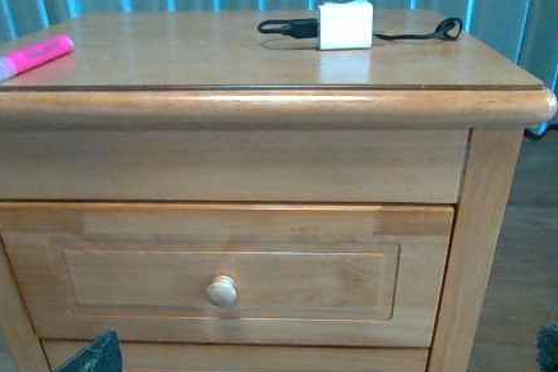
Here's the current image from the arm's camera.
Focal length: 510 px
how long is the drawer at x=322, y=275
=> About 0.366 metres
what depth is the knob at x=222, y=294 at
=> About 0.423 metres
